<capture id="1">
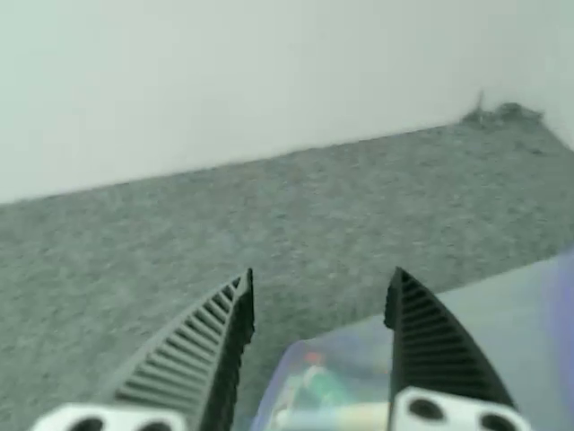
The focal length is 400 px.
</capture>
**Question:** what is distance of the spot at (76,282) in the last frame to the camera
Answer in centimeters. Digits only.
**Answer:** 33.7

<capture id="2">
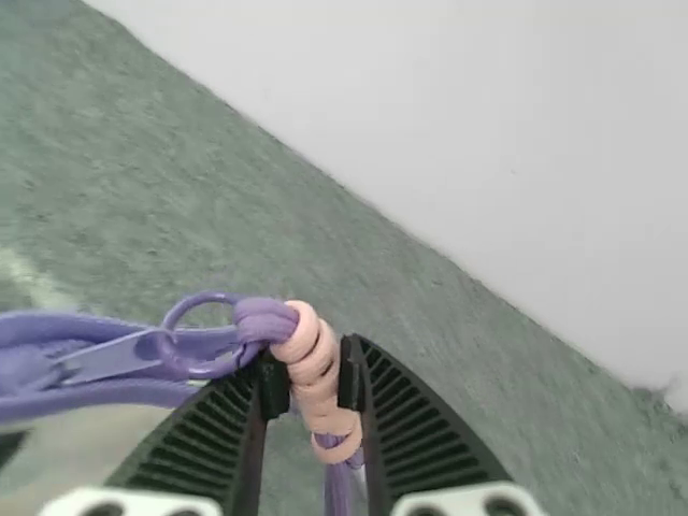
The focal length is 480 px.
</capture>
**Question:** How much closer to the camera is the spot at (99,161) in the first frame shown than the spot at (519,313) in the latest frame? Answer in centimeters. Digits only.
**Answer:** 13.7

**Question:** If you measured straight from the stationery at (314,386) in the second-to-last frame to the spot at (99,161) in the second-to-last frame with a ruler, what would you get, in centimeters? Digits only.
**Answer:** 29.1

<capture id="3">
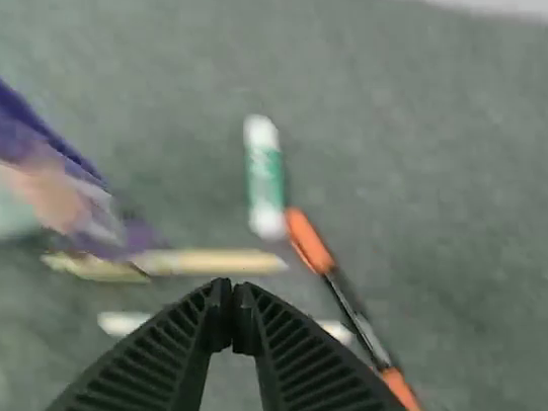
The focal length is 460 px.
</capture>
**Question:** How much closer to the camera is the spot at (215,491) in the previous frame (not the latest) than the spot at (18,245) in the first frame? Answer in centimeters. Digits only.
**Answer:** 27.7

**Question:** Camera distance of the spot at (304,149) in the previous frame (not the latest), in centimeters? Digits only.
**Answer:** 50.7

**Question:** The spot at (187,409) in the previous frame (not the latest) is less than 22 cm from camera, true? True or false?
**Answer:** true

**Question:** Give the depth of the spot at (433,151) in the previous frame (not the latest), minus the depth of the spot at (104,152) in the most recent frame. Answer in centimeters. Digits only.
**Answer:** 14.0

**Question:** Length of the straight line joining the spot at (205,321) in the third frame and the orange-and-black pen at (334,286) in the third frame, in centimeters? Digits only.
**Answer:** 18.7

